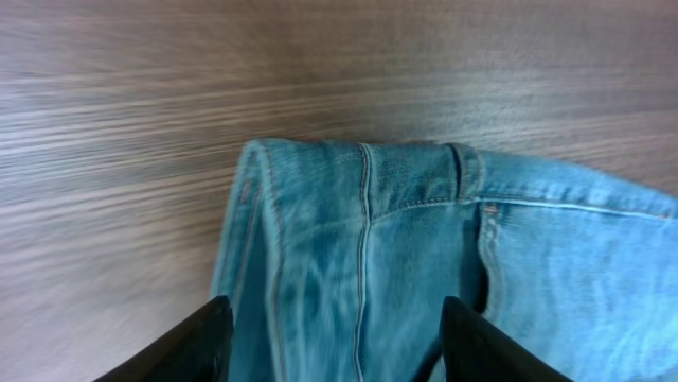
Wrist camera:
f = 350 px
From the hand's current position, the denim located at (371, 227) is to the right.
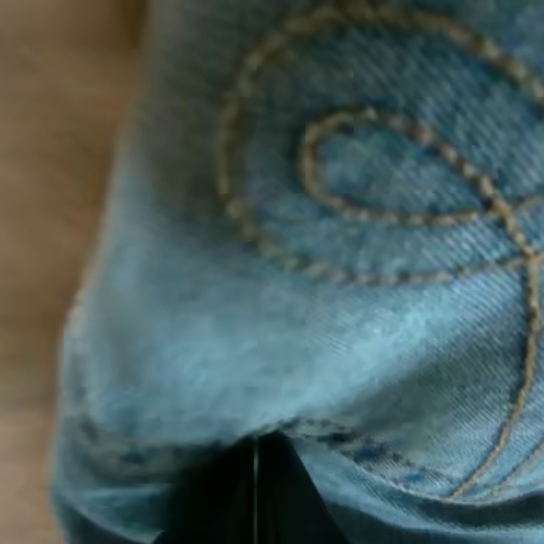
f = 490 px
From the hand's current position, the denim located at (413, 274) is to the right.
